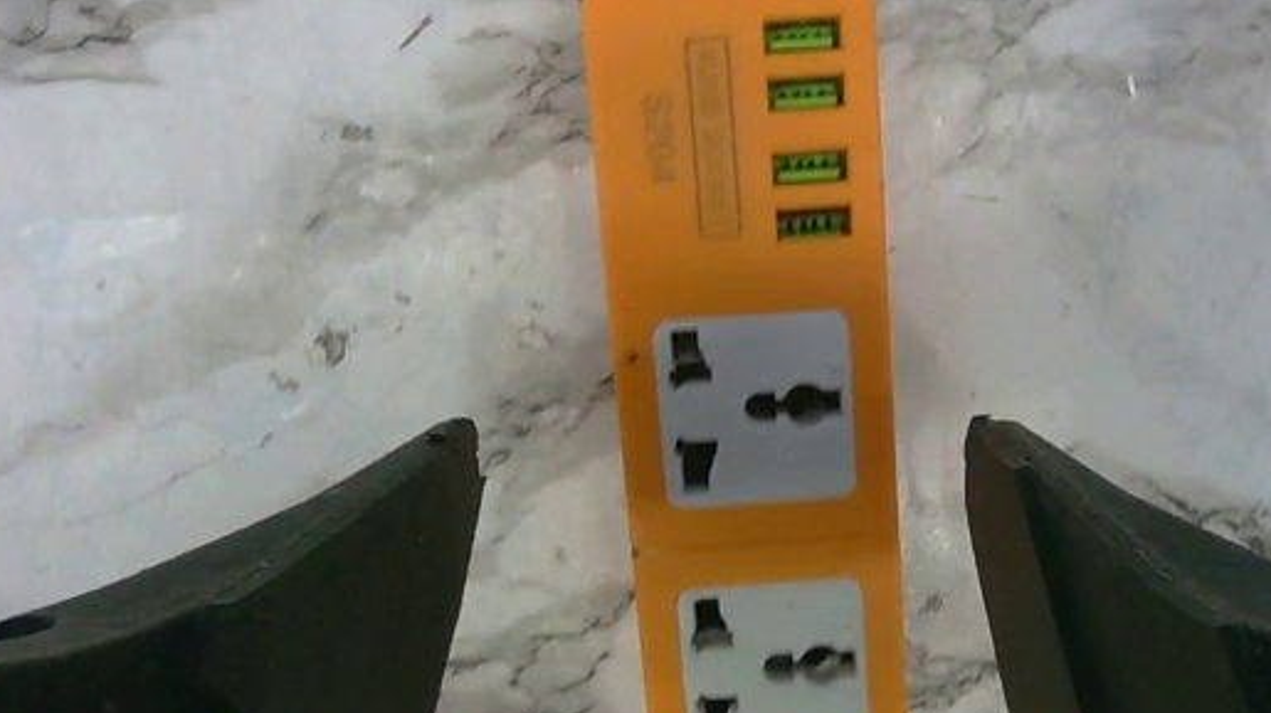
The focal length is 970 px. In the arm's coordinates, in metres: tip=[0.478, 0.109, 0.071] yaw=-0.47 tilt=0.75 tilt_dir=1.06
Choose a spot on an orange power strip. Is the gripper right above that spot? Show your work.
Orange power strip: pixel (734, 55)
Where the gripper would land: (729, 416)
Offset right in the picture: about 0.002 m
Offset up in the picture: about 0.062 m
Picture right, in the arm's axes = (cos(yaw), sin(yaw)) = (cos(-0.47), sin(-0.47)) = (0.892, -0.453)
Picture up, in the arm's axes = (-sin(yaw), cos(yaw)) = (0.453, 0.892)
Move = offset right * picture right + offset up * picture up = 0.002 * (0.892, -0.453) + 0.062 * (0.453, 0.892) = (0.030, 0.054) m
Target = tip + move = (0.478, 0.109) + (0.030, 0.054) = (0.508, 0.163) m
Length of the move = sqrt(0.030^2 + 0.054^2) = 0.062 m
Lined up (within 0.02 m)? 0.062 >= 0.02, so no
